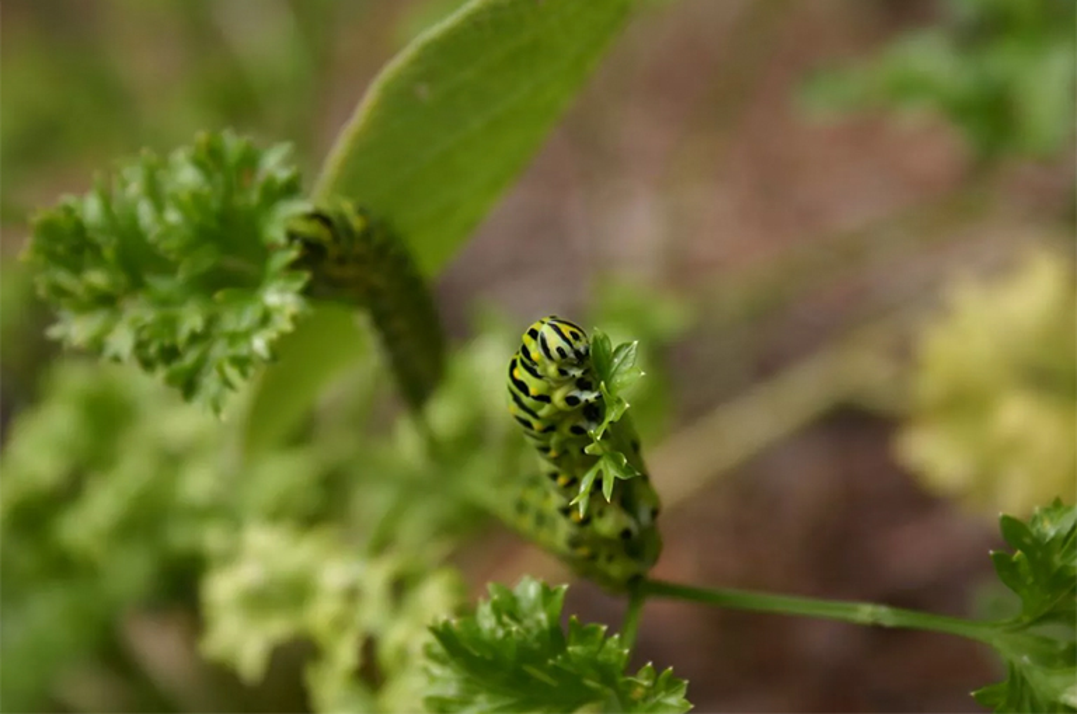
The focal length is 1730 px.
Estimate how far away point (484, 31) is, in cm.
17.1
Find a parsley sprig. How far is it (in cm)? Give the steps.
Location: (177, 264)
Opposite edges: (53, 306), (303, 208)
Span in the image = sqrt((303 - 53)**2 + (306 - 208)**2) = 269 px
Actual span ~ 2.8 cm
Distance from the camera = focal length * actual span / span in the image = 1730 * 2.8 / 269 = 18.0 cm
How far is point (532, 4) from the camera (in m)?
0.168
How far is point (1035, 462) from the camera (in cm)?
23.9
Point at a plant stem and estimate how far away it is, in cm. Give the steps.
Location: (823, 609)
Opposite edges: (644, 587), (992, 631)
Span in the image = sqrt((992 - 644)**2 + (631 - 587)**2) = 351 px
Actual span ~ 3.2 cm
Distance from the camera = focal length * actual span / span in the image = 1730 * 3.2 / 351 = 15.8 cm
